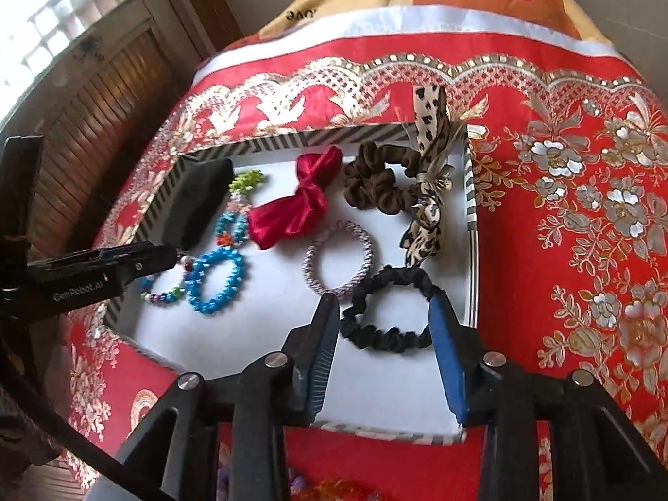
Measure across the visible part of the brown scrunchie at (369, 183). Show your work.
Actual size ≈ 4.8 cm
Edge pixels: (377, 207), (387, 145)
Apparent size = √((387 − 377)² + (207 − 145)²) = 63 px
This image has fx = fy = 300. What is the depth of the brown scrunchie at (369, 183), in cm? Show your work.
Distance from the camera = focal length × actual size ÷ apparent size = 300 × 4.8 ÷ 63 = 22.9 cm
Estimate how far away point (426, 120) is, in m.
0.211
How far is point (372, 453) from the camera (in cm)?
14.5
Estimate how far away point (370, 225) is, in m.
0.233
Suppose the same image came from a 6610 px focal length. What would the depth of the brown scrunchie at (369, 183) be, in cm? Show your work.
Distance from the camera = focal length × actual size ÷ apparent size = 6610 × 4.8 ÷ 63 = 503.6 cm
